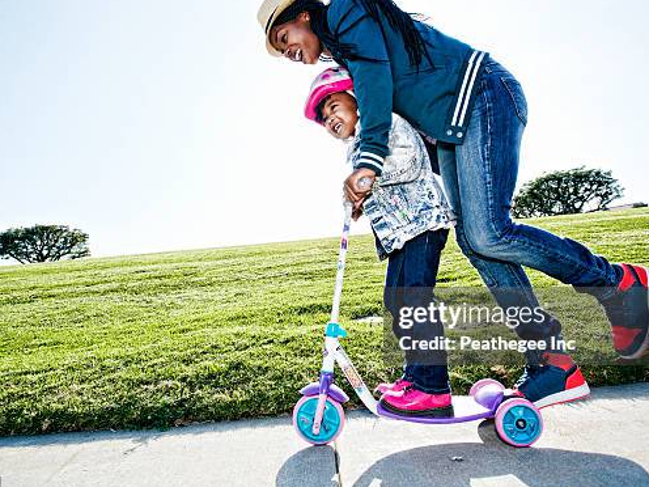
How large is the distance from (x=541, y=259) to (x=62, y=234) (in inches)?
2188

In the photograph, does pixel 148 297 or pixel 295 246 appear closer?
pixel 148 297

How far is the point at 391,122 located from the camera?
220cm

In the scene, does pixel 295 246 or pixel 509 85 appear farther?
pixel 295 246

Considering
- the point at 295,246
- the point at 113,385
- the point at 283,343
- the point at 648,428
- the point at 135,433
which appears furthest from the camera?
the point at 295,246

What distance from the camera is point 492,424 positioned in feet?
8.23

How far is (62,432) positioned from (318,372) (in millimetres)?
1632

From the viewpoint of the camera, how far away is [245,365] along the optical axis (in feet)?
11.1

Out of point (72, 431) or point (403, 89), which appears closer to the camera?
point (403, 89)

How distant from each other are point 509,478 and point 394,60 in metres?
1.95

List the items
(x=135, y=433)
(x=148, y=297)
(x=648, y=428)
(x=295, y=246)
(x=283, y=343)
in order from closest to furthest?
1. (x=648, y=428)
2. (x=135, y=433)
3. (x=283, y=343)
4. (x=148, y=297)
5. (x=295, y=246)

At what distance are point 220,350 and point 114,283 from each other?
697 centimetres

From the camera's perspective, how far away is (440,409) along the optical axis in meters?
2.38

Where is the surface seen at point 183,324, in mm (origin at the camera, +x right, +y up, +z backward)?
(-1606, -917, -5271)

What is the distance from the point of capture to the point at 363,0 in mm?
2273

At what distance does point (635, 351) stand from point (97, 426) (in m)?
3.08

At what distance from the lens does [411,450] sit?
2244 mm

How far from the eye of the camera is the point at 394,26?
230 cm

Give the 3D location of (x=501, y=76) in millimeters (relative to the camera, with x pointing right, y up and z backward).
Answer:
(902, 851, -2384)

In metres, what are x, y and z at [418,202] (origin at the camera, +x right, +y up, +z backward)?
(0.48, 0.21, -2.41)

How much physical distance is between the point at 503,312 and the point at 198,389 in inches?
77.9

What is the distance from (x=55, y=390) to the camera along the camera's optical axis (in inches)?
131

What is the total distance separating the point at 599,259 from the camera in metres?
2.40
